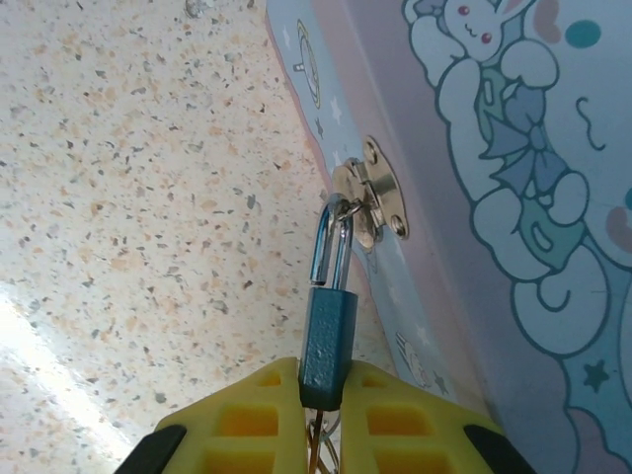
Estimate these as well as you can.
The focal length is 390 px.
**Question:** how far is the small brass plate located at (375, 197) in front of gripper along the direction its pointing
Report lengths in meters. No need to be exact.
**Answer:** 0.02 meters.

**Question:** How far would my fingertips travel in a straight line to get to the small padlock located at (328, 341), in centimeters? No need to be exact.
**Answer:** 2 centimeters.

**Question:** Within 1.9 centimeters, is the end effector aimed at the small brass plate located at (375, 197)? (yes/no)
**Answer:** No.

